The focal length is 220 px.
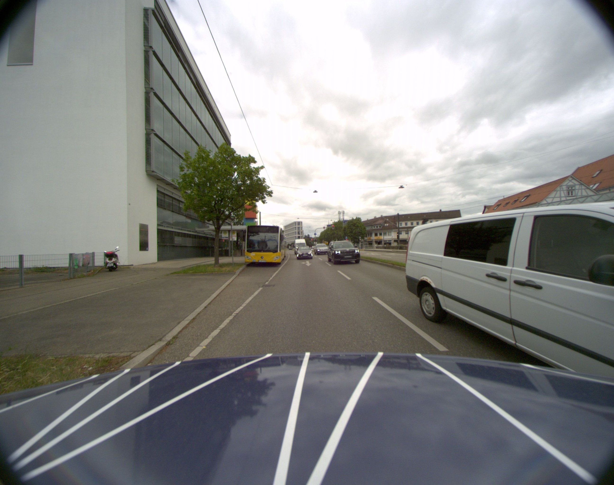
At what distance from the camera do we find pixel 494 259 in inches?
104

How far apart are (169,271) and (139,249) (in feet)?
16.4

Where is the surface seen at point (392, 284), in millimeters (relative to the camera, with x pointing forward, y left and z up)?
(8544, -3354, -1557)

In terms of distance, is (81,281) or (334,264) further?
(334,264)

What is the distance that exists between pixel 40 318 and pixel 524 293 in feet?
29.3

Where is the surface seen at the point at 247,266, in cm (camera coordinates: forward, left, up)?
(1571, 440, -158)

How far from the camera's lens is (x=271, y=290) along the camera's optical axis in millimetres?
8321

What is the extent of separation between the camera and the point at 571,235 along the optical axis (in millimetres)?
2150

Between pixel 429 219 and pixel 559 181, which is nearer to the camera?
pixel 559 181

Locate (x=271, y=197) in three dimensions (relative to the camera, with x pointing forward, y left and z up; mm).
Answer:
(14700, 2486, 3204)

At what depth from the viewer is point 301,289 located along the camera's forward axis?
8.06 meters

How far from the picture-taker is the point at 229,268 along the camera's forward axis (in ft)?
45.1

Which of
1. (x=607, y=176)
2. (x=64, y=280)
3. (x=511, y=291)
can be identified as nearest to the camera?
(x=511, y=291)

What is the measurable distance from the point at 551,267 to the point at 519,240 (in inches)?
29.4

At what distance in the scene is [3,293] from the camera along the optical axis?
303 inches

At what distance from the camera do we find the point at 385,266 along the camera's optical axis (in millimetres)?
13199

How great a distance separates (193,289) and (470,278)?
8.47 metres

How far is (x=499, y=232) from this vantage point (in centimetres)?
271

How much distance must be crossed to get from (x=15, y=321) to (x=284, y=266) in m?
13.5

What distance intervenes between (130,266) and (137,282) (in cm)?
708

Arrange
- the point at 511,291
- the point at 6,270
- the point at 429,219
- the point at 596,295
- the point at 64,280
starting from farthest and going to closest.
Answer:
the point at 429,219
the point at 6,270
the point at 64,280
the point at 511,291
the point at 596,295

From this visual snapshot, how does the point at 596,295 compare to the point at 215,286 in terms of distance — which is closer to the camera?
the point at 596,295

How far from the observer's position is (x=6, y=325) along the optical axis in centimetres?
455
